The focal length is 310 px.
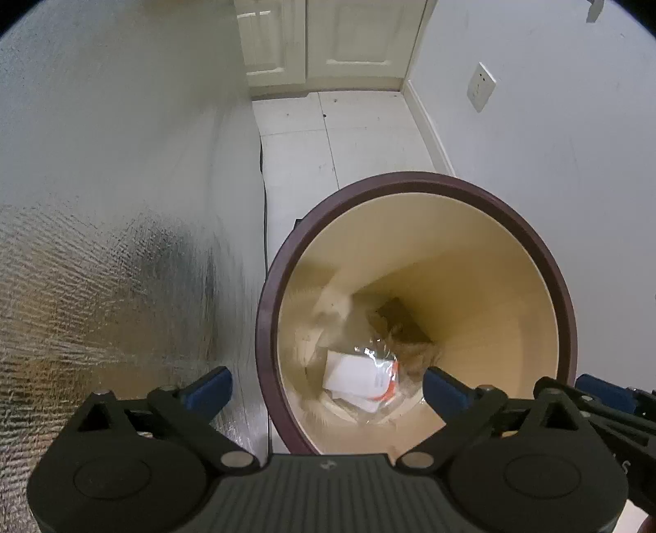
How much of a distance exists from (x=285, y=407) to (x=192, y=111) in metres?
0.33

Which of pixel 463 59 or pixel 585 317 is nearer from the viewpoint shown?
pixel 585 317

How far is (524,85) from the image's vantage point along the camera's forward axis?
1.285 feet

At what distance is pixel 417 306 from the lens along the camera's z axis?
400 mm

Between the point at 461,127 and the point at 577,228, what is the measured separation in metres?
0.43

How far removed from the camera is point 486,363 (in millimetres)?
305

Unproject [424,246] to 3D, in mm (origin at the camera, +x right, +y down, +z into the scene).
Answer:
(100, -54, 299)

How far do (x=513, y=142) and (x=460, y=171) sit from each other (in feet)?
0.77

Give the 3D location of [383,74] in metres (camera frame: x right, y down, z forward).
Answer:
(0.194, -0.769, 0.832)

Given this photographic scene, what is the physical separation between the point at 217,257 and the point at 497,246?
1.043 feet

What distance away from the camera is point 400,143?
84.8cm

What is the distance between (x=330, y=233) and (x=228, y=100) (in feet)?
1.43

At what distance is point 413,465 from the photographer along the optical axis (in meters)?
0.06

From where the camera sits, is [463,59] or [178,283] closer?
[178,283]

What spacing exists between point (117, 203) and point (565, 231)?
24.15 inches

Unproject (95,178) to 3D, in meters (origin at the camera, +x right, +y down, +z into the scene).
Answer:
(-0.129, -0.067, 0.124)

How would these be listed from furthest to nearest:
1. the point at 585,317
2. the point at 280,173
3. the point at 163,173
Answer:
the point at 280,173 → the point at 585,317 → the point at 163,173

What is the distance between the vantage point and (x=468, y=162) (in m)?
0.67

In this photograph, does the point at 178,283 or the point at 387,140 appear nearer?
the point at 178,283

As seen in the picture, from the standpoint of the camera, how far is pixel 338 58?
0.75 m

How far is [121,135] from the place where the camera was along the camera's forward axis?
146 millimetres

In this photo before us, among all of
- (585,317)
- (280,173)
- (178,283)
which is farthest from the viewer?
(280,173)

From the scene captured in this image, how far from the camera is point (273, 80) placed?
80.0 cm
